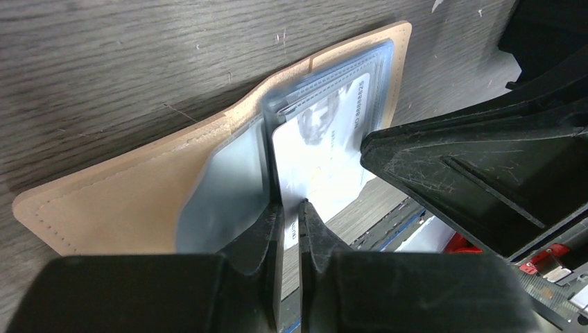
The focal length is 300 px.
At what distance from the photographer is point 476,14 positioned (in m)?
0.195

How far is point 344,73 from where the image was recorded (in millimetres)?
123

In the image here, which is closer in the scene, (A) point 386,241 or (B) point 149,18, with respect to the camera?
(B) point 149,18

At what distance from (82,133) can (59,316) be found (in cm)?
6.1

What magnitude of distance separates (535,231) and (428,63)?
0.369 feet

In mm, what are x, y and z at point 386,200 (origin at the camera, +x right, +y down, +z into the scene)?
(84, 29, 271)

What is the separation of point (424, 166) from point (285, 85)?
0.231ft

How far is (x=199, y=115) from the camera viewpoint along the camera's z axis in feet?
0.318

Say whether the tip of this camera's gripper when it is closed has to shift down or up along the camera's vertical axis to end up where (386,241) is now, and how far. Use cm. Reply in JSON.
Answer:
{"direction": "down", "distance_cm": 6.6}

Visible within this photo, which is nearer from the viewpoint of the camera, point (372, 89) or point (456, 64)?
point (372, 89)

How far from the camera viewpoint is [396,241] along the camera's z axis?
369 mm

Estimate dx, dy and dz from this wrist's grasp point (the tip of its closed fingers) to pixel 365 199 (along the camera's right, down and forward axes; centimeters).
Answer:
(5.9, 0.6, 8.6)

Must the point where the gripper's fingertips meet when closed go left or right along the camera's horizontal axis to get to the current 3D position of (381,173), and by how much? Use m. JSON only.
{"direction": "right", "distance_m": 0.043}

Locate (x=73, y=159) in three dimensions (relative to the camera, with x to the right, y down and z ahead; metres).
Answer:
(-0.058, -0.002, 0.079)

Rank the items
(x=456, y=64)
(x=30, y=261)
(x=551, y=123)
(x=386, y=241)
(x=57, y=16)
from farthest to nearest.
(x=386, y=241) > (x=456, y=64) > (x=551, y=123) > (x=30, y=261) > (x=57, y=16)

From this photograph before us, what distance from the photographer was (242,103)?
0.338ft

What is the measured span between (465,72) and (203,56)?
0.735ft

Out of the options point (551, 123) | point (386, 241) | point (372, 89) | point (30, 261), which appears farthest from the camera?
point (386, 241)

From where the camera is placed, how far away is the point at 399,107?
19.0 cm

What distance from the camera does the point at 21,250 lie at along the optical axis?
0.082m

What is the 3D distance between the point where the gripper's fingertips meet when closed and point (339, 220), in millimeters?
83

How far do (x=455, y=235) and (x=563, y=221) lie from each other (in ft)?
2.449

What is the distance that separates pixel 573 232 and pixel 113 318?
15.9cm

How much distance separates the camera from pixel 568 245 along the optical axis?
0.124m

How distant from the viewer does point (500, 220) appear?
5.36 inches

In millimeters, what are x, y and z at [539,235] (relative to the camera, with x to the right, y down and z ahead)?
(100, 27, 121)

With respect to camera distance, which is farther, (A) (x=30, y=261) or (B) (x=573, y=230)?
(B) (x=573, y=230)
